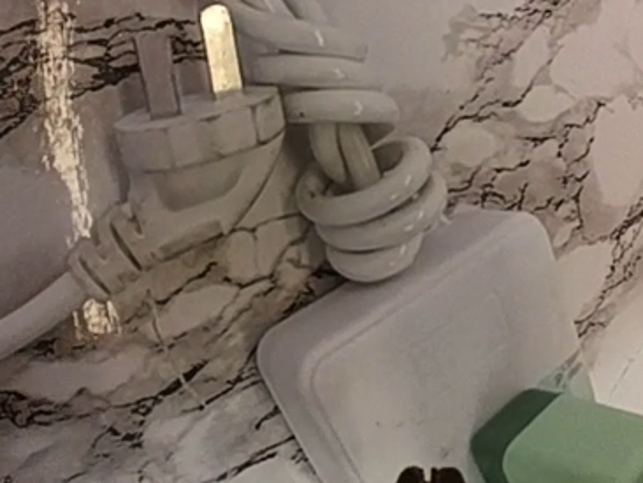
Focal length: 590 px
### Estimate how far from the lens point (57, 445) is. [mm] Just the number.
123

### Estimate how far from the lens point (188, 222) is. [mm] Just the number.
117

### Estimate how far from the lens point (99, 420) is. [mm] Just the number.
127

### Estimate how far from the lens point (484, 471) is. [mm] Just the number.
137

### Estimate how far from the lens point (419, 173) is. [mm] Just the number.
125

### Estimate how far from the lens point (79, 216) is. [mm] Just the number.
125

